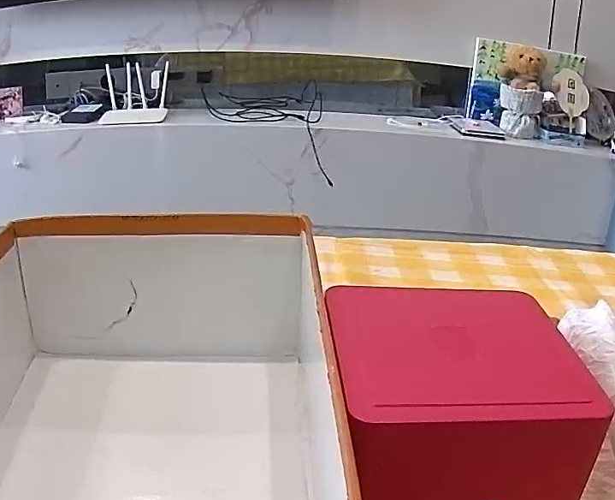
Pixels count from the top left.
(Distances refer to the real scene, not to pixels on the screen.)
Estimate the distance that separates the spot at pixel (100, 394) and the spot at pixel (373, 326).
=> approximately 21.7 centimeters
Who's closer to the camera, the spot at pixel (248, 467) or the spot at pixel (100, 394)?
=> the spot at pixel (248, 467)
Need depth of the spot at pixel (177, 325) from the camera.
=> approximately 44.7 centimeters
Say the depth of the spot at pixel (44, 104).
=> approximately 191.5 centimeters
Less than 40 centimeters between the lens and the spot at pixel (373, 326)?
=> yes
